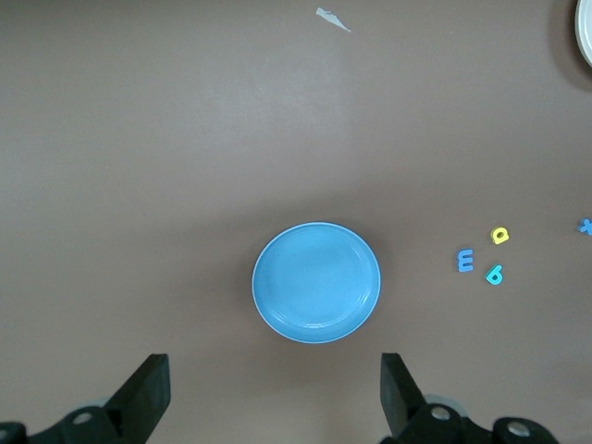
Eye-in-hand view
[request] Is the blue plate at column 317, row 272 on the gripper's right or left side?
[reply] Right.
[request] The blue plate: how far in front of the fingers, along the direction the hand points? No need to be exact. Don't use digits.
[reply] Forty centimetres.
